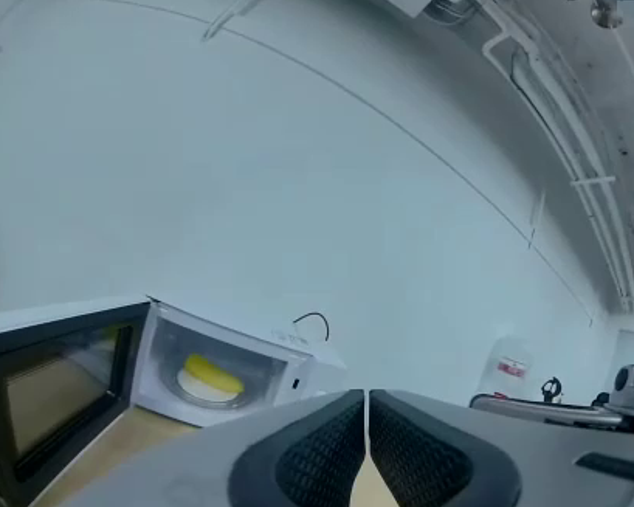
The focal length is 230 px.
the surface at <535, 210>/the surface at <470, 165> farther from lens - The surface at <535, 210>.
corn pixel - <214, 375>
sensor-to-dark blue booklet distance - No dark blue booklet in this image.
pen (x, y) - Not visible.
